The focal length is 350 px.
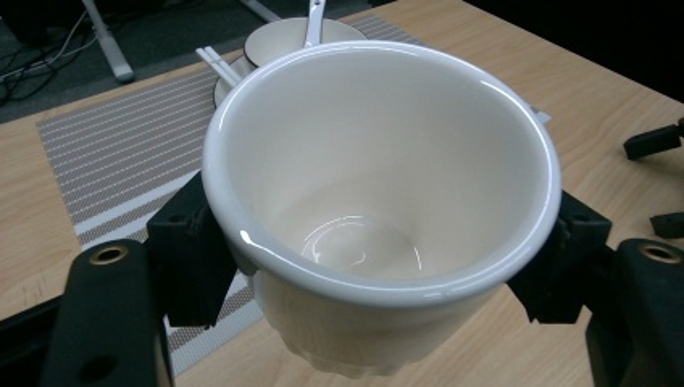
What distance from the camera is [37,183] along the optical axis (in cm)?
29.8

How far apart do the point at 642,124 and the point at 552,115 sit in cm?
9.9

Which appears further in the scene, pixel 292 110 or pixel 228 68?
pixel 228 68

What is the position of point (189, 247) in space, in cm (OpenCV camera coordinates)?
(-3.1, 1.1, 7.1)

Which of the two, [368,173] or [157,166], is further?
[157,166]

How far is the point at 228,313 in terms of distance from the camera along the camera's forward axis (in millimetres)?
234

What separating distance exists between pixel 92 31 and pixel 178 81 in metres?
1.91

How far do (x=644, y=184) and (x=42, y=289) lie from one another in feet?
1.66

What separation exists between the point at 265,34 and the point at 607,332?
34.0 centimetres

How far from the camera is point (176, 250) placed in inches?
2.83

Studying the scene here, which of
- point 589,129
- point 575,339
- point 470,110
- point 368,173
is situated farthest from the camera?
point 589,129

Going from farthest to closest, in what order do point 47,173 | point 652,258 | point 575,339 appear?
point 47,173 → point 575,339 → point 652,258

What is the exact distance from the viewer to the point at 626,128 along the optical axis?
1.253ft

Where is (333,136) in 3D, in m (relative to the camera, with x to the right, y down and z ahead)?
(-0.002, -0.019, 0.116)

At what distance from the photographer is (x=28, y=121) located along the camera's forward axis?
1.137 feet

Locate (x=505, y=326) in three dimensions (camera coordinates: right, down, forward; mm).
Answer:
(113, 91, 237)

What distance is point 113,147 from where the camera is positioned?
1.077 feet

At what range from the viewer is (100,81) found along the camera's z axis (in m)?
1.54

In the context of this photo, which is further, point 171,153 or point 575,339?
point 171,153

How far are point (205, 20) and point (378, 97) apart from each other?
2.20 metres

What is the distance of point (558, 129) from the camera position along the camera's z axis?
375 mm

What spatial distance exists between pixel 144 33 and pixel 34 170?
1.87 metres

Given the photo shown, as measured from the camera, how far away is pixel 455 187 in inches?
4.23
